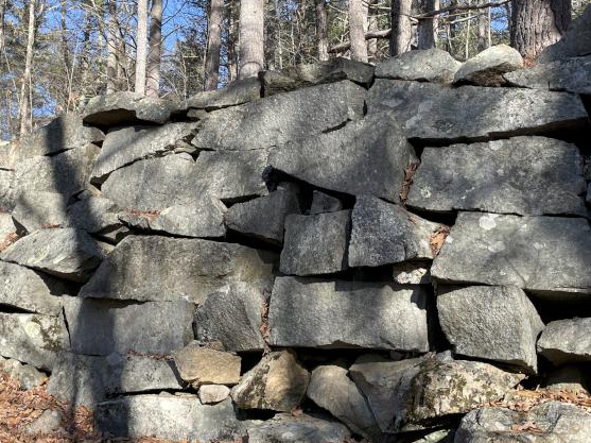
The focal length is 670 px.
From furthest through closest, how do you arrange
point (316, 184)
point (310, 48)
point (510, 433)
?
point (310, 48) → point (316, 184) → point (510, 433)

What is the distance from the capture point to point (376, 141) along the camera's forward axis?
6726 millimetres

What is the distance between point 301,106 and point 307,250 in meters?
1.68

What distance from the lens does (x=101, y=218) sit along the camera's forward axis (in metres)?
7.85

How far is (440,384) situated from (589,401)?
42.3 inches

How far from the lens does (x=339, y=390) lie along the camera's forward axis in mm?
6102

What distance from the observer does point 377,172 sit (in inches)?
260

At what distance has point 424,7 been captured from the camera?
13.4 metres

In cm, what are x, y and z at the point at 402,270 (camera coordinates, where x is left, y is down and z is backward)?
(-94, 44, -619)

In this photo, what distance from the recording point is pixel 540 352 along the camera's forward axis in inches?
224

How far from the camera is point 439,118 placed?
266 inches

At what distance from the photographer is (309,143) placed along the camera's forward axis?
7.06 m

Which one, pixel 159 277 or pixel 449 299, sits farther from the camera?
pixel 159 277

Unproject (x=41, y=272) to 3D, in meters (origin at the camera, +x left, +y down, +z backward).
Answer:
(3.12, 0.62, -7.87)

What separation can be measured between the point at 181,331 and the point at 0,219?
358 cm

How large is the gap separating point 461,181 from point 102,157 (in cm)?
454

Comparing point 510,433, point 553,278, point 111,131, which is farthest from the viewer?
point 111,131

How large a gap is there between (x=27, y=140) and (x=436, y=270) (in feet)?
20.1

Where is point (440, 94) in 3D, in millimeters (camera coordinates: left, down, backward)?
(-1417, -1262, -6947)

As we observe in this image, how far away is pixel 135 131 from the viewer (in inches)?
333

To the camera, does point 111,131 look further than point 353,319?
Yes

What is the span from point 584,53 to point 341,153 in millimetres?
2351

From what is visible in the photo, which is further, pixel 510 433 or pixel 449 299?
pixel 449 299
